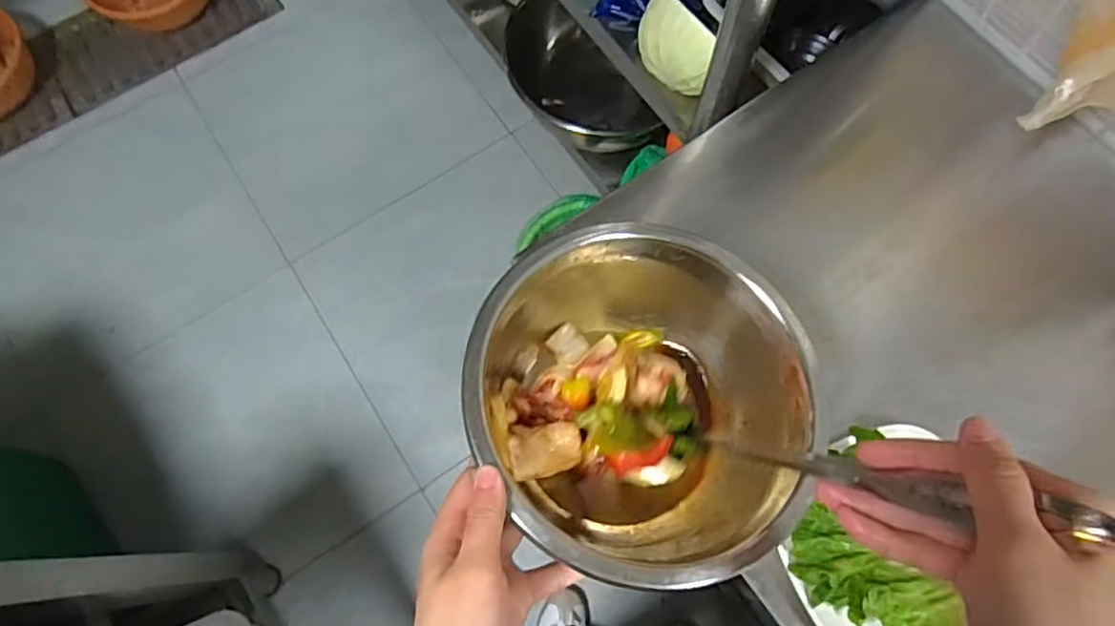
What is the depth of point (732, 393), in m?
0.366
